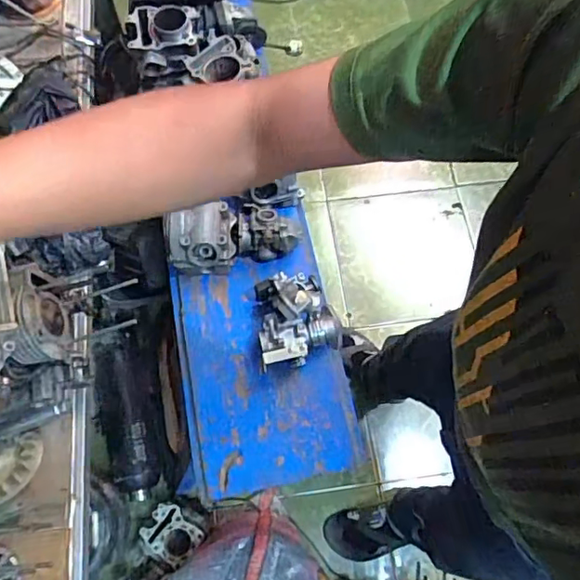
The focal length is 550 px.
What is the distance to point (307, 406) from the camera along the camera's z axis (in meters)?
0.910

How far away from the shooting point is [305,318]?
2.963 ft

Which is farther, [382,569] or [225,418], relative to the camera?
[382,569]

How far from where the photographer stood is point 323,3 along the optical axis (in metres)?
1.768

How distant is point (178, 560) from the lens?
1.155 metres

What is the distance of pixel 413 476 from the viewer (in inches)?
52.67

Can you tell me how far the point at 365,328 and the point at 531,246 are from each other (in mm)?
1167

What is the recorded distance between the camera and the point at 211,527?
1213mm

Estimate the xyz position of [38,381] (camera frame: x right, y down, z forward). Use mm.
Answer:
(-370, 135, 802)

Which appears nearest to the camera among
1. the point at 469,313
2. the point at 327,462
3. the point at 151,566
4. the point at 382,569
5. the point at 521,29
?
the point at 521,29

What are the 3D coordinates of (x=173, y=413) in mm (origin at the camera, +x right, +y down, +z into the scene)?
(-266, 281, 1242)

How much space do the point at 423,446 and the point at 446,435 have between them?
0.747 meters

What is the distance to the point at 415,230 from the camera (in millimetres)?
1482

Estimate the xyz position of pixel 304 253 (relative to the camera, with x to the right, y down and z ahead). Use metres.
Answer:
(0.026, -0.066, 0.983)

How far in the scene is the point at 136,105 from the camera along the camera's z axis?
0.340 meters

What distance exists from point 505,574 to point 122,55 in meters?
1.170

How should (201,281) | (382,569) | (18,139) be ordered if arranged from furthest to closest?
(382,569) > (201,281) > (18,139)

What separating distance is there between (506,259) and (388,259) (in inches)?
46.74

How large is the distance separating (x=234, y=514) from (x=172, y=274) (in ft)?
1.985

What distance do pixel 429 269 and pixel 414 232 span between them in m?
0.107

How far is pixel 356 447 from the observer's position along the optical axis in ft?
2.922

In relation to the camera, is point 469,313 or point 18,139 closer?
point 18,139
